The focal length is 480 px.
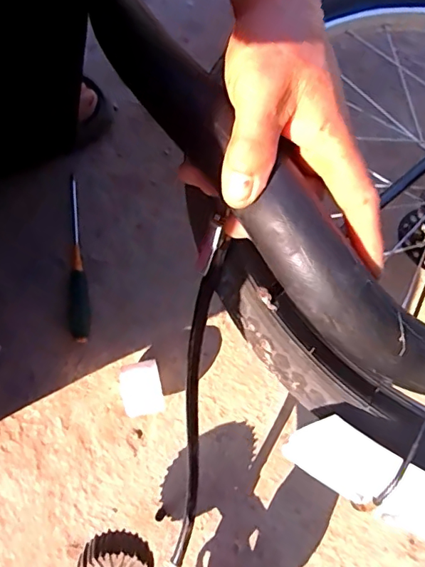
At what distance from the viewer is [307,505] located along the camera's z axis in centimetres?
56.3

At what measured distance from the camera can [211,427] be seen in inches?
22.31

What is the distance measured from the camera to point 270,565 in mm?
541

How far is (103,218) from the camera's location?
60.9cm

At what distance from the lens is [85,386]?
1.846 ft

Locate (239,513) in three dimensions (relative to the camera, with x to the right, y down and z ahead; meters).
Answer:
(0.028, 0.265, 0.550)

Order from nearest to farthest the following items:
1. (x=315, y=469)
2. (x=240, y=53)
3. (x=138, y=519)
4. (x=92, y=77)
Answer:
1. (x=240, y=53)
2. (x=315, y=469)
3. (x=138, y=519)
4. (x=92, y=77)

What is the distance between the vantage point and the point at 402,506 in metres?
0.283

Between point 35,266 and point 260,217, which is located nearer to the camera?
point 260,217

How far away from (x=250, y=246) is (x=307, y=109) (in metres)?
0.110

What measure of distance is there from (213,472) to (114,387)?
5.95 inches

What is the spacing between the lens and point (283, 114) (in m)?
0.261

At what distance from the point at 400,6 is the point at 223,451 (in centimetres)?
51.8

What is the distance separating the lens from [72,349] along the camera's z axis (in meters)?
0.572

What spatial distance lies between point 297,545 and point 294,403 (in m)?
0.158

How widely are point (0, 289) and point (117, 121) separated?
0.263 metres

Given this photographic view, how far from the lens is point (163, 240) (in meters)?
0.613

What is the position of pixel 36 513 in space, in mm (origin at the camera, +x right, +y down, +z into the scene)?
(-201, 261, 523)

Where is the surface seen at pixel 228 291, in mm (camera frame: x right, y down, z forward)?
(9, 7, 346)

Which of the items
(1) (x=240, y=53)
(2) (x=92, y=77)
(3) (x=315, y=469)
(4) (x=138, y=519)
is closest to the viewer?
(1) (x=240, y=53)

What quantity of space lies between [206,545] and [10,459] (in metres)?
0.244

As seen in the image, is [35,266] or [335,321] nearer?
[335,321]

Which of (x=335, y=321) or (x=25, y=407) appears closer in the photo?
(x=335, y=321)
